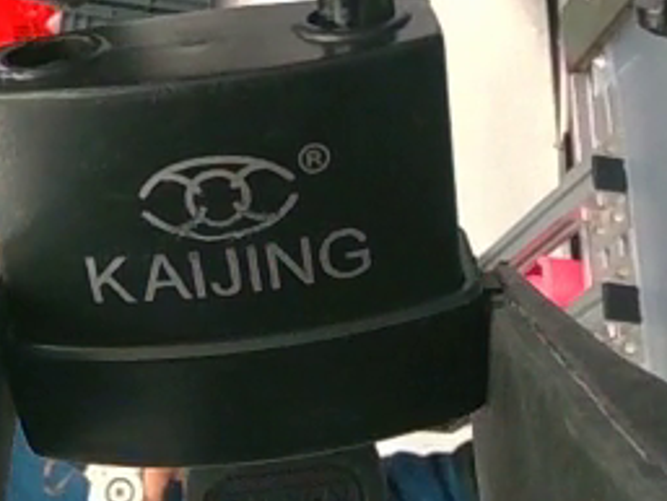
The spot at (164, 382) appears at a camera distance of 12.7 cm.
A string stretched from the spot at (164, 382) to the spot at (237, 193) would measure 2.4 cm.
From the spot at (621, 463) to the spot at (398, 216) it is 4.6 cm.
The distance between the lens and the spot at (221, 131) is 11.6 cm.
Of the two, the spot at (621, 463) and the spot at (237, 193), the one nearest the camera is the spot at (621, 463).
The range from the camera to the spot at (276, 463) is 13.8 cm.
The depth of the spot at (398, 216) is 12.3 cm.
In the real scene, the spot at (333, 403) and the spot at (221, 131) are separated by 3.4 cm, point to point.
